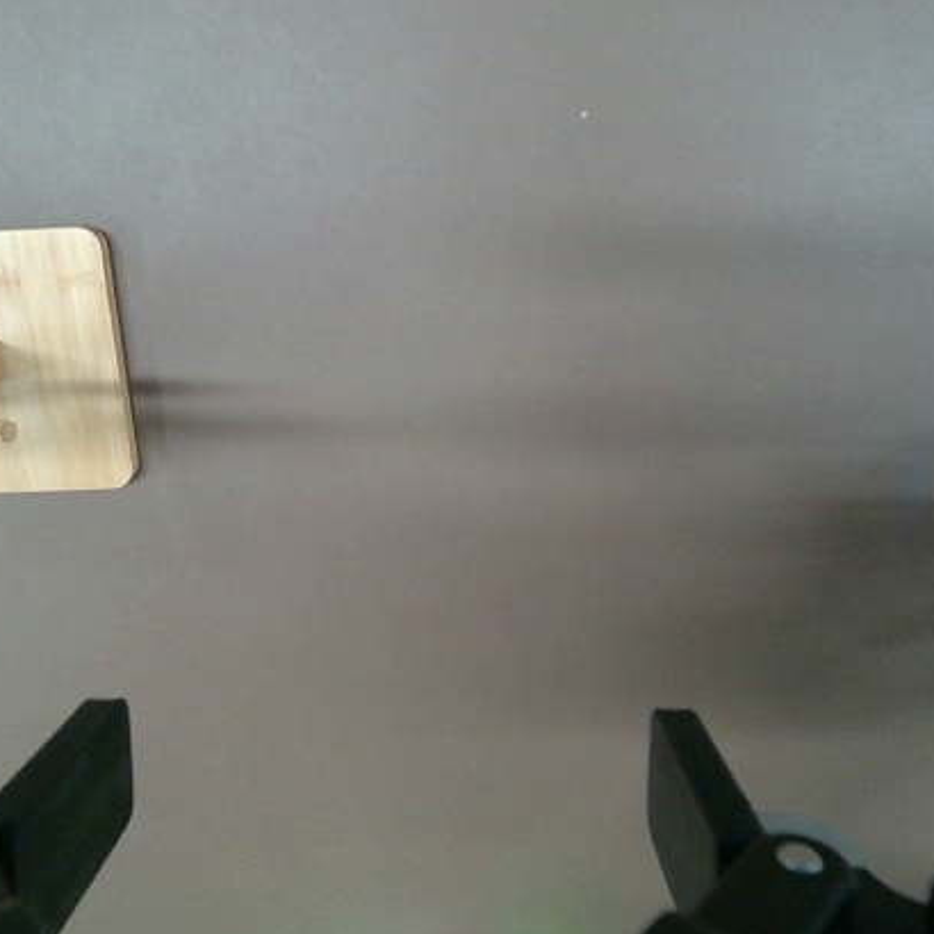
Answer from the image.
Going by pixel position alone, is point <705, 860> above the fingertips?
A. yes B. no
B
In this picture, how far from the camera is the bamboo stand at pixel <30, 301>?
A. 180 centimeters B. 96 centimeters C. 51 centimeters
C
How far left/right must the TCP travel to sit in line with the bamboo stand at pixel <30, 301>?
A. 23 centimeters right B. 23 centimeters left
B
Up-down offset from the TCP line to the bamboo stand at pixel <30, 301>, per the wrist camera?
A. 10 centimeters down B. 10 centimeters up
B
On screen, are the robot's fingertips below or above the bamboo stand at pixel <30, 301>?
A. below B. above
A
